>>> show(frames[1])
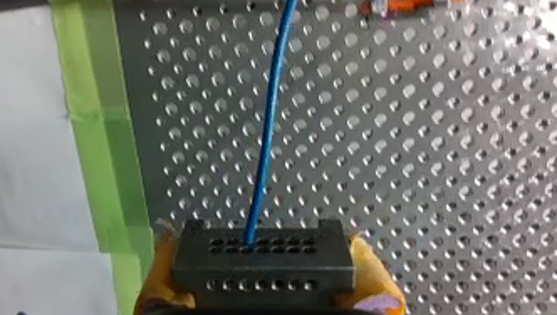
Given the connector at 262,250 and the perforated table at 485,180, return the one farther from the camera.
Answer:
The perforated table, by depth.
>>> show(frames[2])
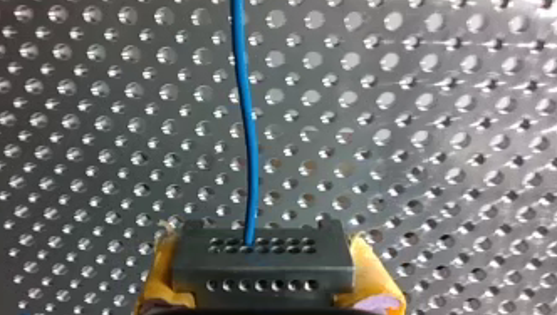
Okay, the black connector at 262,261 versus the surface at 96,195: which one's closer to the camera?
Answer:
The black connector at 262,261 sits closer.
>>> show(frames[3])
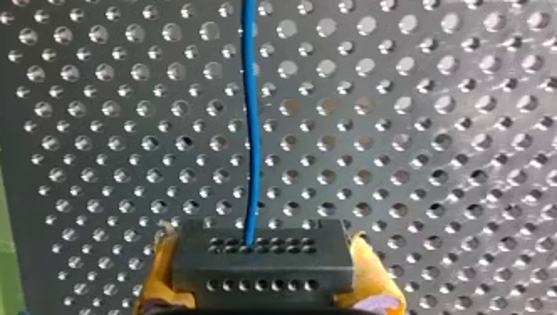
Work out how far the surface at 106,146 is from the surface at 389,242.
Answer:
They're about 0.175 m apart.
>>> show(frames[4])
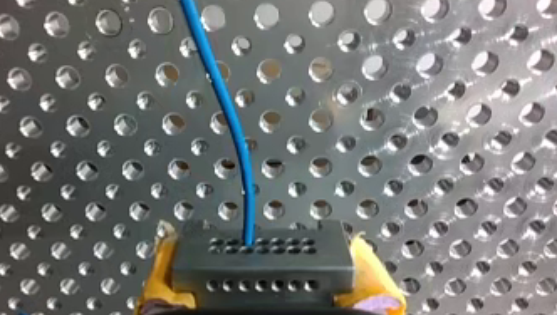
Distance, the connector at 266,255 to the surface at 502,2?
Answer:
Looks like 0.134 m.
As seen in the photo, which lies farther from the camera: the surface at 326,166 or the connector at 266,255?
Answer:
I think the surface at 326,166.
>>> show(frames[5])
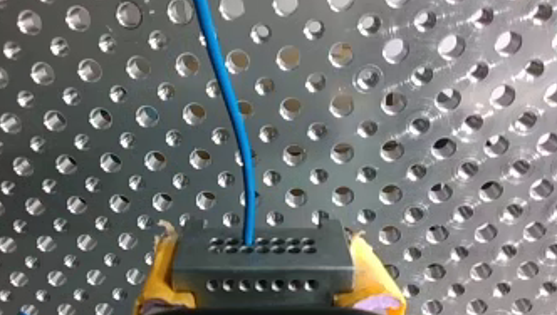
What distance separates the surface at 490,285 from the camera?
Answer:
Looks like 0.233 m.
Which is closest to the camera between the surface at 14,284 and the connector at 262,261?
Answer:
The connector at 262,261 is closer.
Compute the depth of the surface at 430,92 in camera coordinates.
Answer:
About 0.201 m from the camera.
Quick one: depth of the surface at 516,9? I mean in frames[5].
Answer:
That's 0.189 m.
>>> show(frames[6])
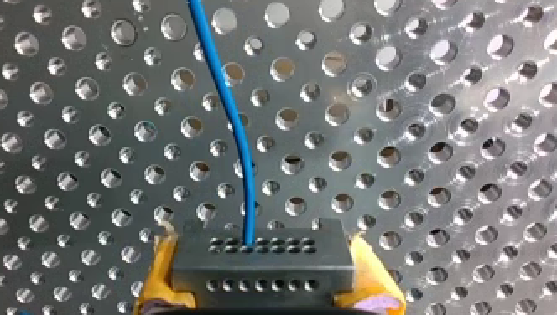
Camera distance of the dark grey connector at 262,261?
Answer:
The dark grey connector at 262,261 sits about 0.115 m away.
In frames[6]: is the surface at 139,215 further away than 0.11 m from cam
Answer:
yes
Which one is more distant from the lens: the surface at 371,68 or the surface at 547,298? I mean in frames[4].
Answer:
The surface at 547,298 lies farther out.
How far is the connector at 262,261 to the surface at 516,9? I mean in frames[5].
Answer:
roughly 0.138 m
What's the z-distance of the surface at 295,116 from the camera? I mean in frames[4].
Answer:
The camera is 0.204 m from the surface at 295,116.
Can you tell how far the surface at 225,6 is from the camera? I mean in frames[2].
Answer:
It's about 0.268 m away.
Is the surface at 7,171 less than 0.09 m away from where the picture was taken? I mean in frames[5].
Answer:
no
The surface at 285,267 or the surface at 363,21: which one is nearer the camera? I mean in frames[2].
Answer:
The surface at 285,267, by the look of it.
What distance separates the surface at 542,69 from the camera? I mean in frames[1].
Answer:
It's roughly 0.363 m from the lens.
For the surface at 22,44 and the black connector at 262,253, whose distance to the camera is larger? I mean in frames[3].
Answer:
That would be the surface at 22,44.
